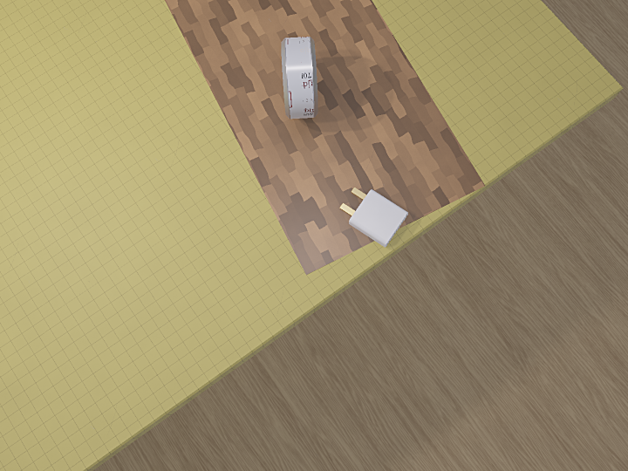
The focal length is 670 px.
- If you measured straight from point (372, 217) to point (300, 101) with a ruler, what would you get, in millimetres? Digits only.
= 142
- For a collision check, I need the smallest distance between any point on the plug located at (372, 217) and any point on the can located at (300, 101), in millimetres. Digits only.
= 87
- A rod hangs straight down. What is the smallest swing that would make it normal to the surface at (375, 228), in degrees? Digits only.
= 1
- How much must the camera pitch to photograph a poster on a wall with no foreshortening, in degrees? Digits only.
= 74
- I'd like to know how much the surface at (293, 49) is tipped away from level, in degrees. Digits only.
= 16
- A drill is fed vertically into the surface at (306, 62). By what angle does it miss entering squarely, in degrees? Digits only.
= 7
